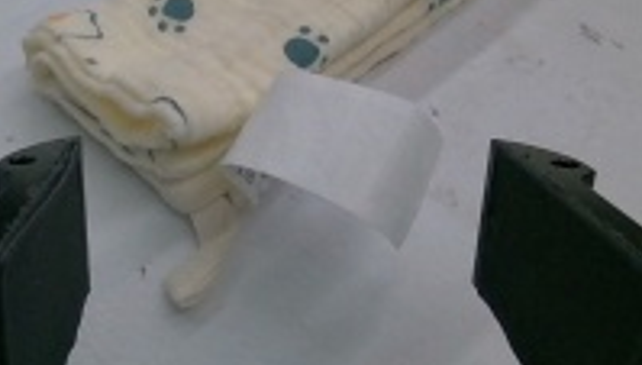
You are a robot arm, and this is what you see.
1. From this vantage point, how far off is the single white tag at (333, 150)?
approx. 16.0 cm
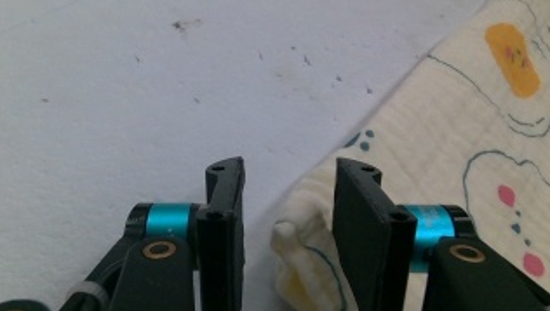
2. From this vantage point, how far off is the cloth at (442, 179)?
approx. 13.4 cm
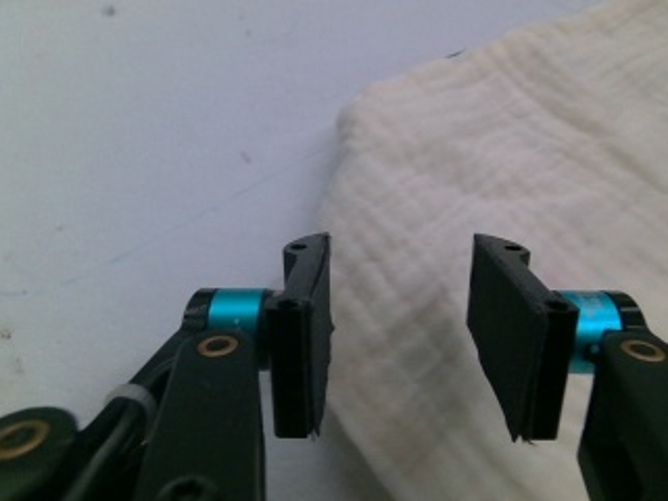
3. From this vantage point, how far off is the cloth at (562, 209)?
approx. 15.5 cm
